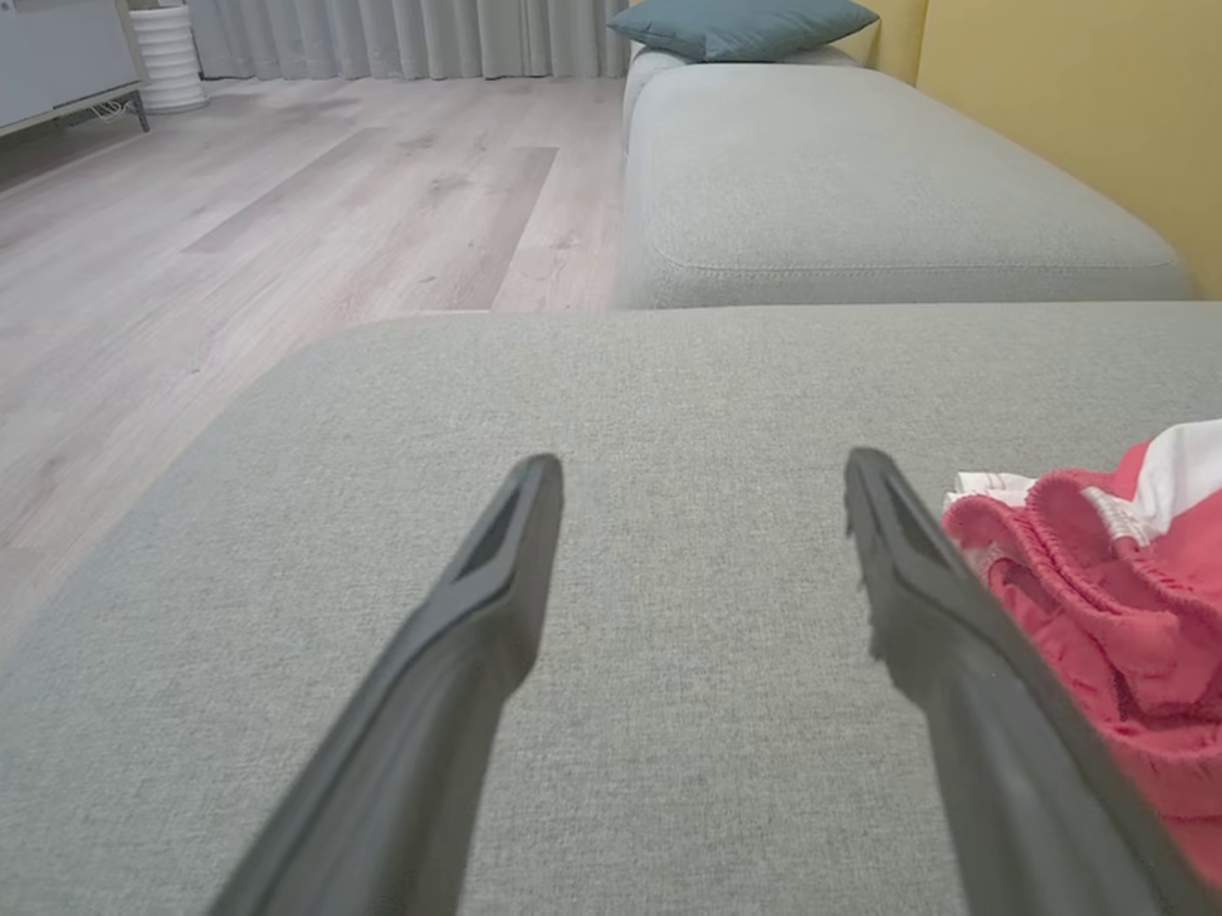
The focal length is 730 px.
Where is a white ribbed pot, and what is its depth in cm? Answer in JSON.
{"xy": [166, 41], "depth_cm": 264.3}
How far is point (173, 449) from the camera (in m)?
0.970
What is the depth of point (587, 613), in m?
0.267
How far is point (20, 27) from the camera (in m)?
1.941
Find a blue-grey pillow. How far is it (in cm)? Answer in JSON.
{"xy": [749, 18], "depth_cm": 160.7}
